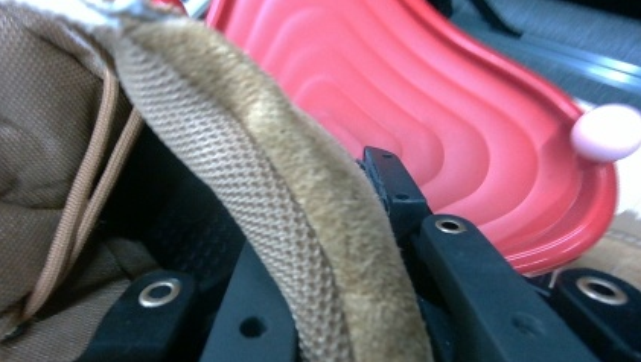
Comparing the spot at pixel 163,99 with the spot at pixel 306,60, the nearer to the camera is the spot at pixel 163,99.
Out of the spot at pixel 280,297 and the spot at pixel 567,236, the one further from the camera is the spot at pixel 567,236.
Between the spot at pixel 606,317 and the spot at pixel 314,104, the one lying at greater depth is the spot at pixel 314,104.
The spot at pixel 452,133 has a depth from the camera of 21.2 centimeters.
